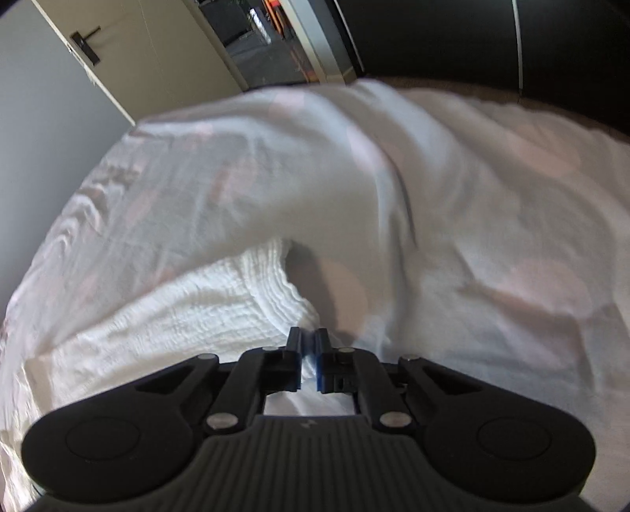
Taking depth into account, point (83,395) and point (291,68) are 2512 mm apart.
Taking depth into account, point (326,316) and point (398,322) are 46 mm apart.
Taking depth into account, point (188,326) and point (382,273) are 157 mm apart.
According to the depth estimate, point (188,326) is 222 mm from the camera.
